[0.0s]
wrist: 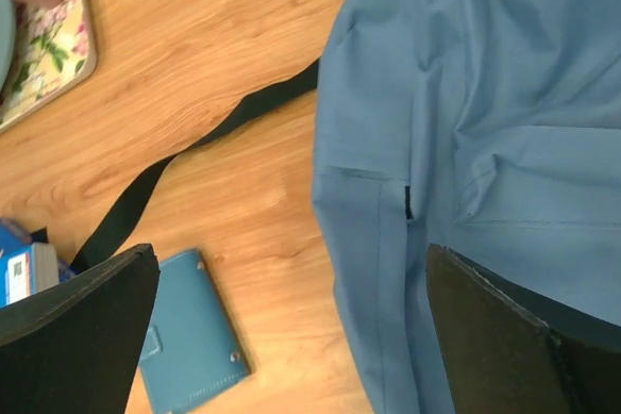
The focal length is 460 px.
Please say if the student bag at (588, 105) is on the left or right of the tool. Right, as far as I can tell.
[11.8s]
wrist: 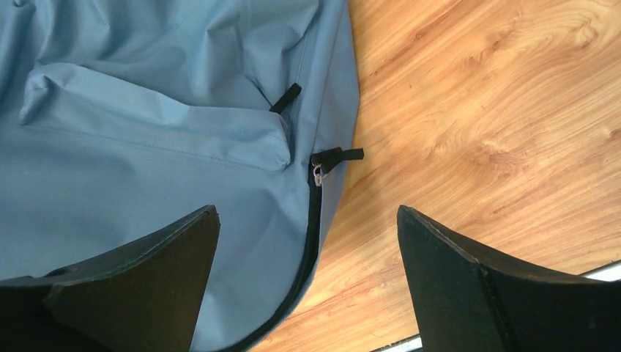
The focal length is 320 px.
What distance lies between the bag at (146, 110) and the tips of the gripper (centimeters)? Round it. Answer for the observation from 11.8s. The gap is 18 centimetres.
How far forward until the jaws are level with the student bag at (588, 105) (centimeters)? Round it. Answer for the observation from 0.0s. 11 centimetres.
